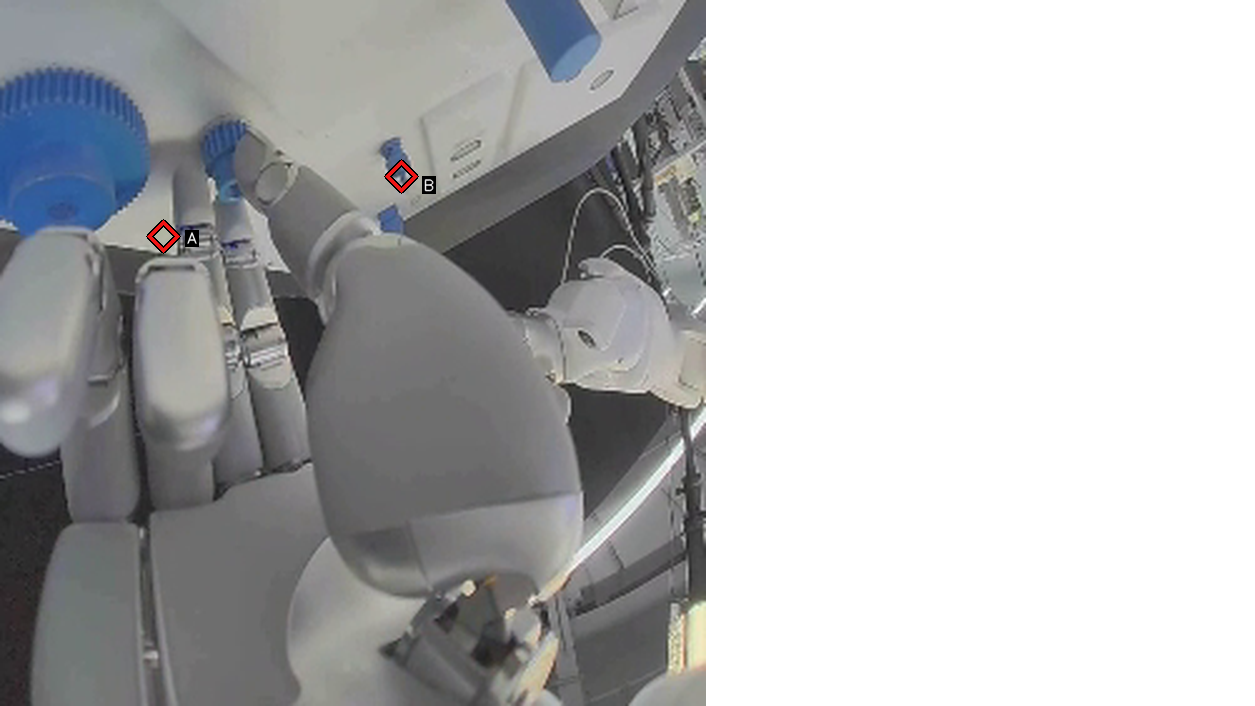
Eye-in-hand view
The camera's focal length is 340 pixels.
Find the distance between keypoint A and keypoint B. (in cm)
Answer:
13.9
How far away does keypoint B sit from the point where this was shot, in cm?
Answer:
18.1
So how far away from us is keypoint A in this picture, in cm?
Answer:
16.2
